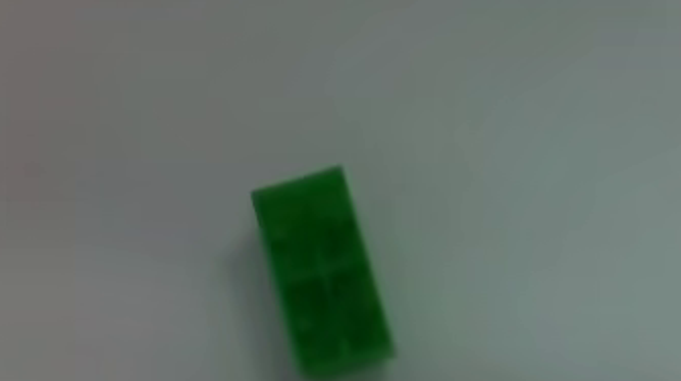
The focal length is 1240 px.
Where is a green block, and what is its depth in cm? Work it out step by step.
Pixel: (337, 327)
Opposite edges: (295, 180), (350, 372)
Size in the image = √((350 − 295)² + (372 − 180)²) = 200 px
Physical size ≈ 3.3 cm
Distance = focal length × physical size / size in the image = 1240 × 3.3 / 200 = 20.5 cm
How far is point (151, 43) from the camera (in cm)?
22.3
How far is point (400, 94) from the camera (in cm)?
21.9
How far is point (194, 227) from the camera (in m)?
0.215
